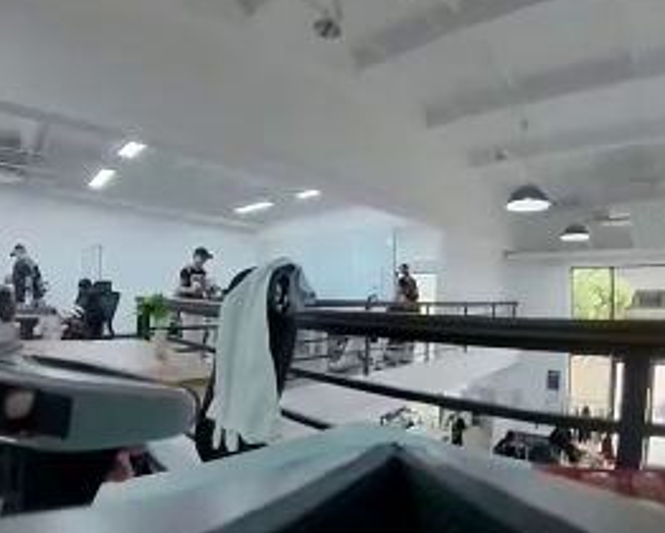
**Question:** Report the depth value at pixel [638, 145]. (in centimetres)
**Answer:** 412.4 centimetres

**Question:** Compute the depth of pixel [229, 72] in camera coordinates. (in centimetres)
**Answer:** 322.1 centimetres

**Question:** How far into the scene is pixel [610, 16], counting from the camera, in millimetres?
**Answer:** 2626 millimetres

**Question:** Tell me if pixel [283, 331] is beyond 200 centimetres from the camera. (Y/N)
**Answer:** N

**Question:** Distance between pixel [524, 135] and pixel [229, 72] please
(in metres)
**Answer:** 3.911 metres

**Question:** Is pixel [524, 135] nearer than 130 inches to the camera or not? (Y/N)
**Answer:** N

